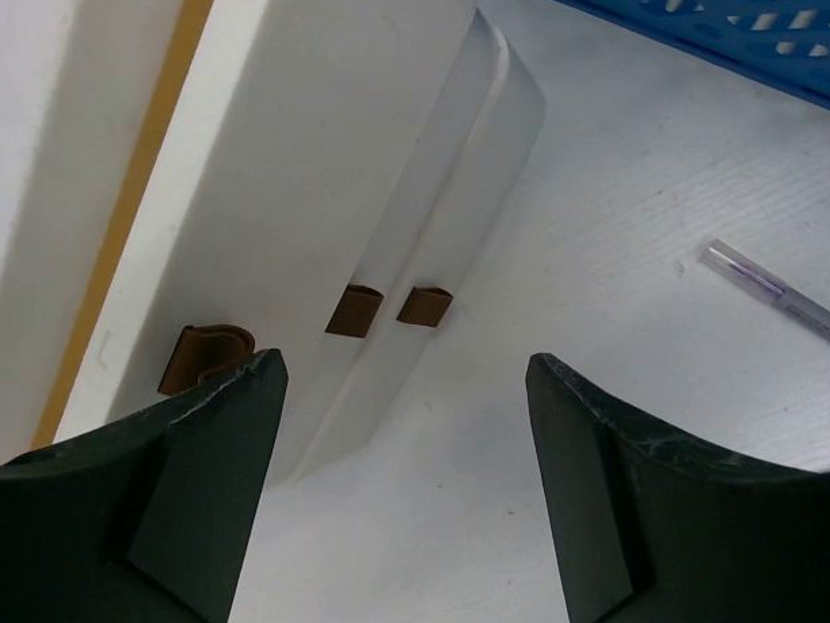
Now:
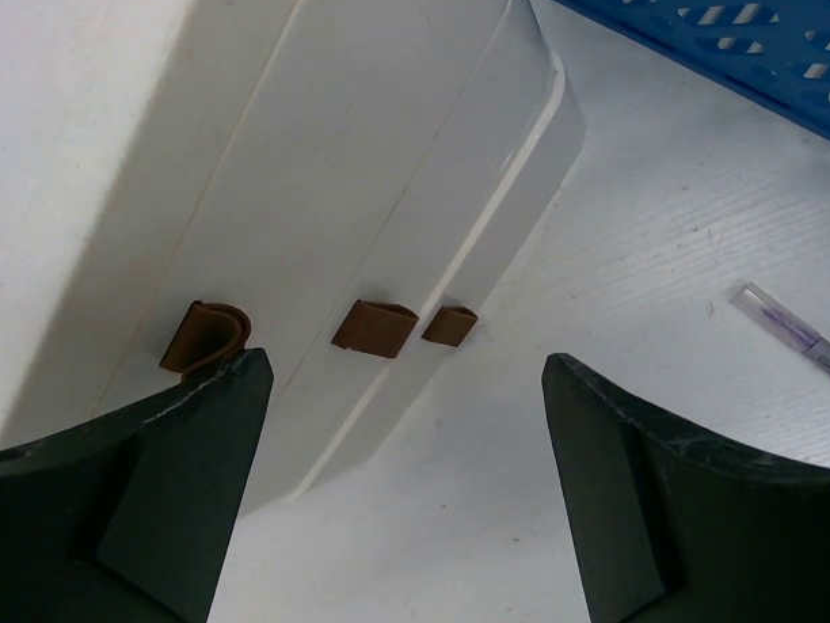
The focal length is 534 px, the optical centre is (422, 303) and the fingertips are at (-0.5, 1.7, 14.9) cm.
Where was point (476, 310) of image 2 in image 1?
[453, 290]
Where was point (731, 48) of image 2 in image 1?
[679, 9]
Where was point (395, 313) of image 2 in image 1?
[362, 293]
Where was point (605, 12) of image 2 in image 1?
out of view
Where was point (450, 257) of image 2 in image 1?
[416, 238]
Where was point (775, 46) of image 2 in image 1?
[720, 1]
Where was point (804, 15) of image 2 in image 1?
out of view
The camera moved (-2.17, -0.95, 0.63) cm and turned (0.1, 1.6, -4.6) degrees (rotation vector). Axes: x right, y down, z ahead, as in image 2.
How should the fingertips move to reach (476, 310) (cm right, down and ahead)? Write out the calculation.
In image 1: (453, 290)
Lens distortion: small
With the camera's turn undone = (453, 290) rotated by (-0.1, -1.6, 4.6) degrees = (439, 293)
Shift in x = 439 - 476 = -37 px
Pixels from centre = 439 - 422 = 17 px
Depth = (focal length * move right - pixels from centre * move ahead) / shift = (534 * (-2.17) - 17 * 0.63) / (-37) = (-1158.78 - 10.71) / (-37) = -1169.49 / (-37) = 31.6 cm
Right of the camera = (x - centre x) * depth / focal length = (476 - 422) * 31.6 / 534 = 3.2 cm
Down from the camera = (y - centre y) * depth / focal length = (310 - 303) * 31.6 / 534 = 0.4 cm
Offset = (right, down, depth) - fingertips = (3.2, 0.4, 31.6) - (-0.5, 1.7, 14.9) = (3.7, -1.3, 16.7) cm
Between the fingers? no
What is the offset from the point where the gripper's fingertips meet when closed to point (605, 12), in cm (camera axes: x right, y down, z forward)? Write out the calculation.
In image 1: out of view, so can't triangulate
Estimated depth ≈ 28.1 cm
Right of the camera ≈ 9.8 cm
Down from the camera ≈ -15.5 cm
Offset = (right, down, depth) - fingertips = (9.8, -15.5, 28.1) - (-0.5, 1.7, 14.9) = (10.3, -17.2, 13.2) cm
Between the fingers? no
